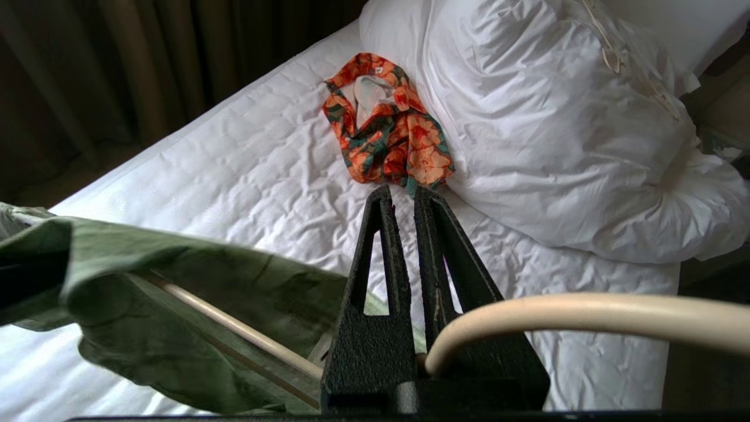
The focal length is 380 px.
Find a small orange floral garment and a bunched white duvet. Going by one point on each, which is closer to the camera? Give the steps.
Small orange floral garment: pixel (390, 138), depth ≈ 83.8 cm
Bunched white duvet: pixel (563, 134), depth ≈ 76.1 cm
Compare the depths: 76.1 < 83.8
Closer to the camera: bunched white duvet
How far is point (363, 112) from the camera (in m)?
0.931
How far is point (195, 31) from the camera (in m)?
1.430
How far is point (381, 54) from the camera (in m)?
1.028
